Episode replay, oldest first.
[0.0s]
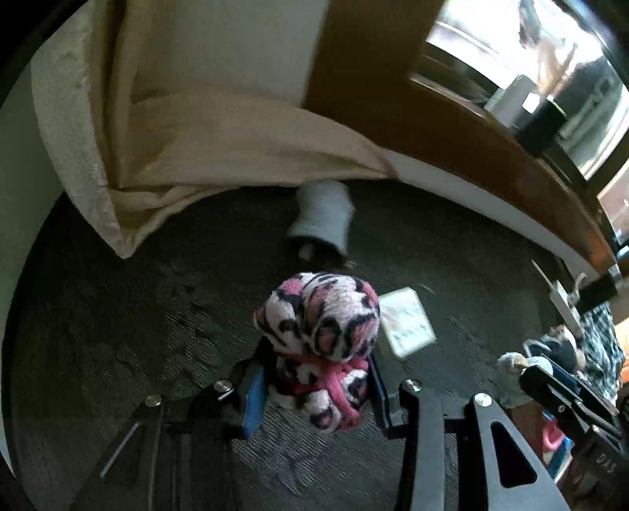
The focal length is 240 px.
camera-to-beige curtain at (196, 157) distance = 20.5 cm
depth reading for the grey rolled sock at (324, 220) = 20.6 cm
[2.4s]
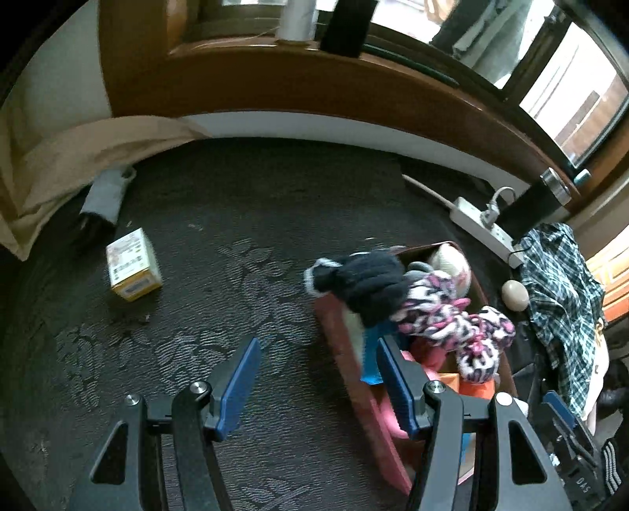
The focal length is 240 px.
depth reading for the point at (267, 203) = 28.6 cm
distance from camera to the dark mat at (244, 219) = 26.9 cm
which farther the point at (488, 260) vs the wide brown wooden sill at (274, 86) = The point at (488, 260)
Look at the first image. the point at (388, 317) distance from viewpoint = 18.6 cm
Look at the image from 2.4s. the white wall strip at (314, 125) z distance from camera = 33.9 cm
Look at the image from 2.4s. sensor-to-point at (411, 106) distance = 31.0 cm
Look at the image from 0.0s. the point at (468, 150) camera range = 27.2 cm
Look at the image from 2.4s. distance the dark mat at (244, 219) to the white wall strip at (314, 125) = 20.7 cm
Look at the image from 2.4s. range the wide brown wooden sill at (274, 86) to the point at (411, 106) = 22.4 cm
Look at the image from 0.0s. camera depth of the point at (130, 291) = 18.6 cm
